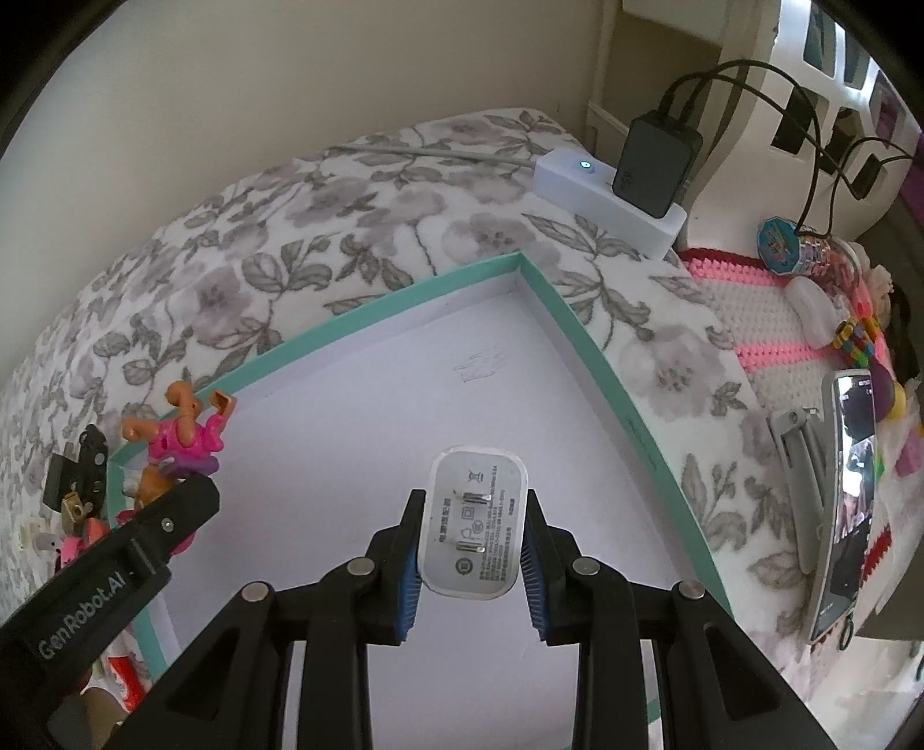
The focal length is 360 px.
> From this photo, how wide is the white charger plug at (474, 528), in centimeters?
2.7 centimeters
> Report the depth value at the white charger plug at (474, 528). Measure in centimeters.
9.0 centimeters
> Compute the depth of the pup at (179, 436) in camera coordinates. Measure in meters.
0.104 meters
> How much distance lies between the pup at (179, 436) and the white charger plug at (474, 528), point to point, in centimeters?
11.7 centimeters
